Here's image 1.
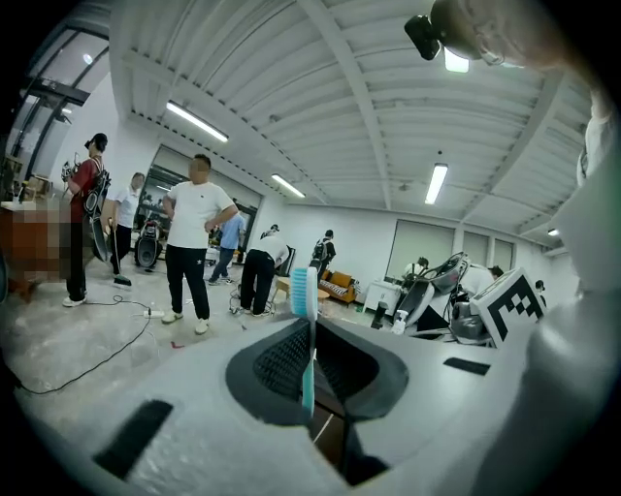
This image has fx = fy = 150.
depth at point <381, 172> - 2.21 m
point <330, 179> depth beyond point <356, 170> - 0.67 m
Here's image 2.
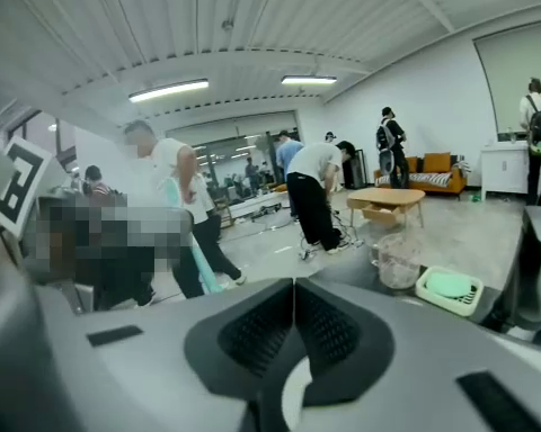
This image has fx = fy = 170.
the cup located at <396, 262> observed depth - 0.27 m
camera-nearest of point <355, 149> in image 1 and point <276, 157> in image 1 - point <355, 149> in image 1
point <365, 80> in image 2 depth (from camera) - 2.80 m
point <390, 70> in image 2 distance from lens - 2.18 m
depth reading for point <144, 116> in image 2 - 2.97 m
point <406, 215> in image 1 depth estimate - 3.55 m
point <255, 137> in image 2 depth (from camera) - 4.22 m
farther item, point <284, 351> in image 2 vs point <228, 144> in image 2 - point <228, 144> in image 2
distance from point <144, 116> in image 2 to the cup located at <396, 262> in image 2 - 4.62 m
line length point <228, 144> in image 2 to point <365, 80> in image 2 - 3.74 m
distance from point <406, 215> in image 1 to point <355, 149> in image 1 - 2.48 m
